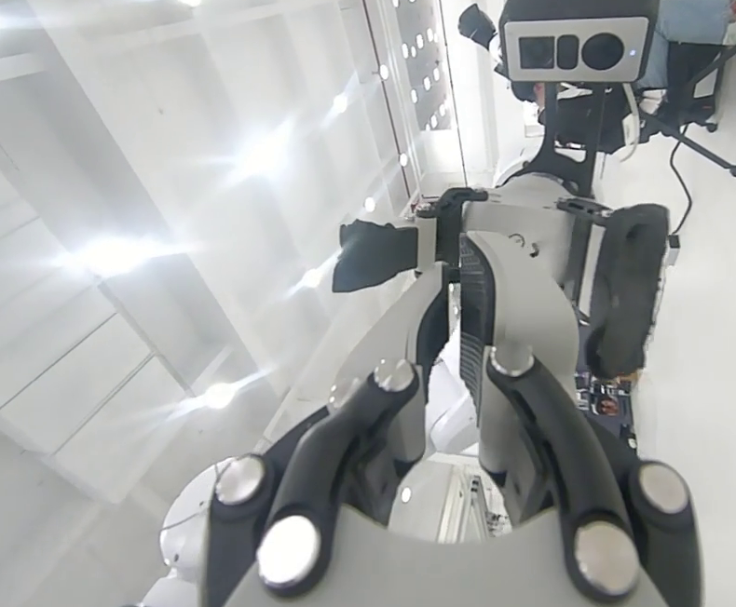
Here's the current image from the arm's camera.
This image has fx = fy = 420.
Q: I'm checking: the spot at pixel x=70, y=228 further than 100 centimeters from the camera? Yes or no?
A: yes
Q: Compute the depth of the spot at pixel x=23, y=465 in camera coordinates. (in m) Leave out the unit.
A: 3.453
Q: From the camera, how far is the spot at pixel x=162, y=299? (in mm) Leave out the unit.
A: 4028
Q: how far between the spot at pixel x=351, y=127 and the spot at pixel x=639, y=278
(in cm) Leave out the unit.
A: 571.3
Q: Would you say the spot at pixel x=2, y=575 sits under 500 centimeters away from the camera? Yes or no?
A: yes
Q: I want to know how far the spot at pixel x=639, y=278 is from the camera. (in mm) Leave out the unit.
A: 159
